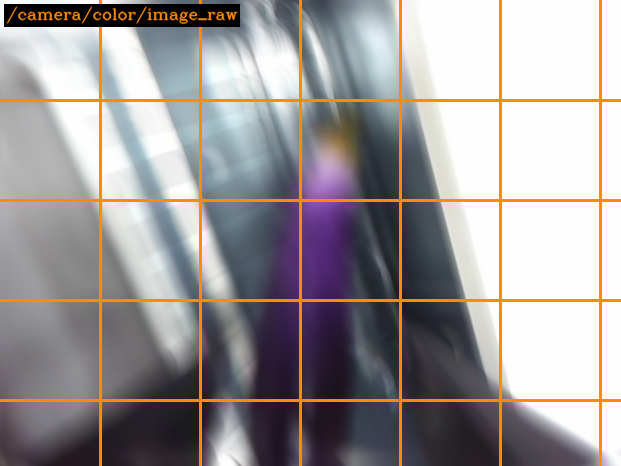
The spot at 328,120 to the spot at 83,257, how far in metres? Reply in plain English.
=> The actual distance between the spot at 328,120 and the spot at 83,257 is close to 0.169 meters.
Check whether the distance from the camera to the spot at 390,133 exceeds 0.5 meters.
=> nope
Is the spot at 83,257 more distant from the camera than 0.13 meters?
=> yep
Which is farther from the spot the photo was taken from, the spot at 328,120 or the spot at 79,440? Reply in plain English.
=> Checking the spot at 328,120 against the spot at 79,440, the farther from the camera turns out to be the spot at 328,120.
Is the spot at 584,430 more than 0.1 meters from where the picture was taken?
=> yep
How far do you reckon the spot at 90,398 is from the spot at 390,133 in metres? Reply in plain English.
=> The spot at 90,398 and the spot at 390,133 are 0.231 meters apart.
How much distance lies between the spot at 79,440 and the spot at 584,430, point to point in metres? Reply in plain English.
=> The estimated distance from the spot at 584,430 to the spot at 79,440 is 0.225 meters.
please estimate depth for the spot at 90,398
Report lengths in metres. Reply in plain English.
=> By my estimate, the spot at 90,398 is 0.265 meters from the camera.
